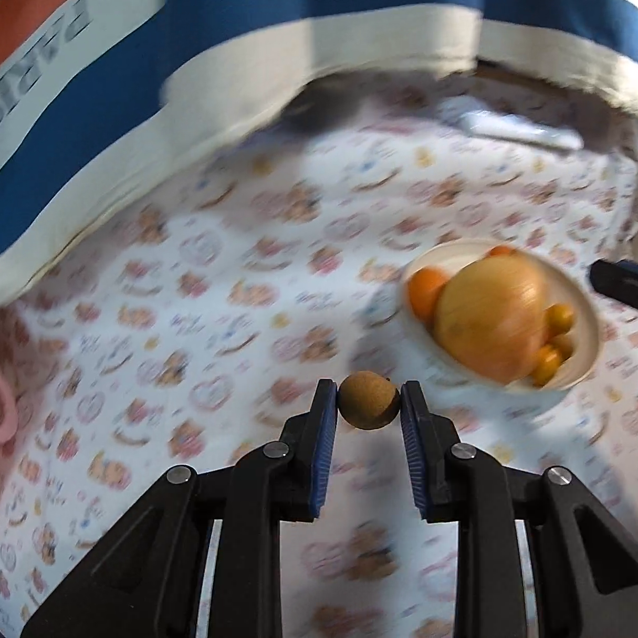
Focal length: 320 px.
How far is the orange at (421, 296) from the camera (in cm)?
25.8
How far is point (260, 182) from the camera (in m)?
0.23
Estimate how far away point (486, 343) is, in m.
0.18
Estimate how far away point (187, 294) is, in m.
0.28
